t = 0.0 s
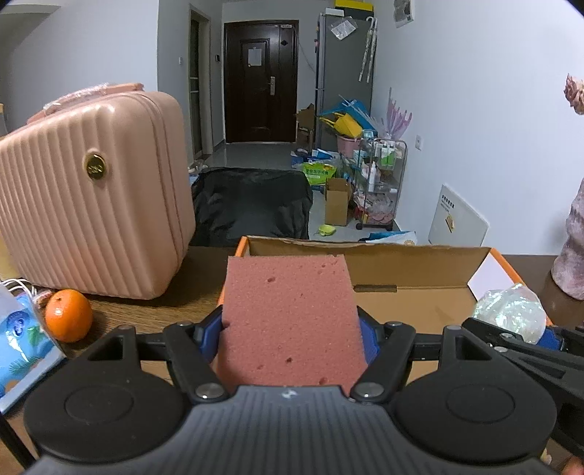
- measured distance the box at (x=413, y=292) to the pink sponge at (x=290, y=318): 26.0 centimeters
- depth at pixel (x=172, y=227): 28.9 centimeters
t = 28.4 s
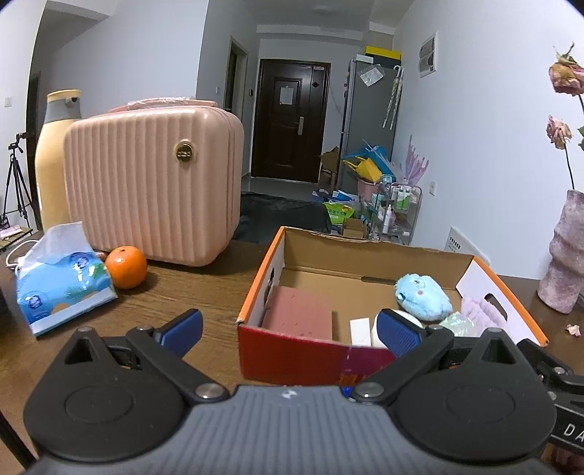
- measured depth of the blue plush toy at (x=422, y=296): 32.2 centimeters
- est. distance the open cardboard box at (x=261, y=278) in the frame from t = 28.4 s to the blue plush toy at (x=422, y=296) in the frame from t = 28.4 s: 20.9 centimeters
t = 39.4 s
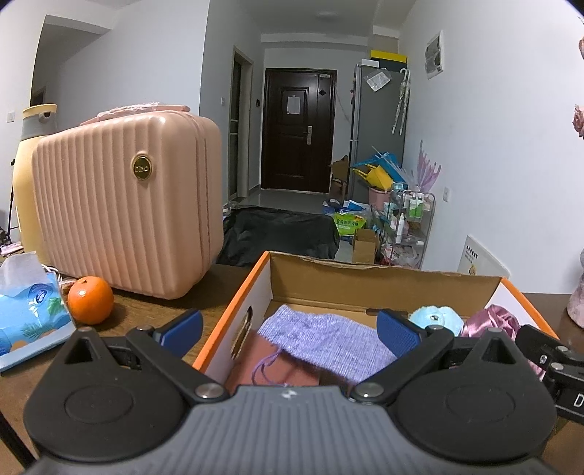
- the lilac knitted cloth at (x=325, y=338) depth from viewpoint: 19.4 centimeters
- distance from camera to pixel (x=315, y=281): 33.6 centimeters
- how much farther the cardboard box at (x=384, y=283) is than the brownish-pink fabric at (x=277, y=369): 11.6 centimeters
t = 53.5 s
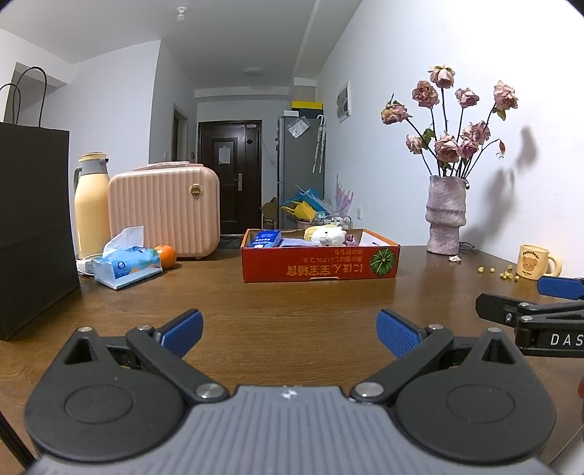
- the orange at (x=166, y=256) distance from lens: 58.7 centimeters
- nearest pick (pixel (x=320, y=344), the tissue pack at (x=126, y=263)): Pixel (x=320, y=344)
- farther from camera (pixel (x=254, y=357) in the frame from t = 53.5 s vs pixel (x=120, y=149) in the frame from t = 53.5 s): Pixel (x=120, y=149) in the frame from t = 53.5 s
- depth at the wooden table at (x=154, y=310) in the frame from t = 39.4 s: 31.1 centimeters
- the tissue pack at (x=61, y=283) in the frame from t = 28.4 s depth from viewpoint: 23.5 centimeters
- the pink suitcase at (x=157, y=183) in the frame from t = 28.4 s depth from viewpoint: 33.4 centimeters
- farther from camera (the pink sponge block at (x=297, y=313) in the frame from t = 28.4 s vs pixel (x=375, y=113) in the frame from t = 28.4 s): Pixel (x=375, y=113) in the frame from t = 28.4 s
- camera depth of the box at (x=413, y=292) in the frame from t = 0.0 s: 32.8 centimeters
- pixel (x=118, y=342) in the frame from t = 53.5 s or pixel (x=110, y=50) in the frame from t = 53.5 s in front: Pixel (x=118, y=342) in the frame from t = 53.5 s
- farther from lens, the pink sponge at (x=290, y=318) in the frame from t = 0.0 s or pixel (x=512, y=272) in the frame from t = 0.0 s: Pixel (x=512, y=272) in the frame from t = 0.0 s
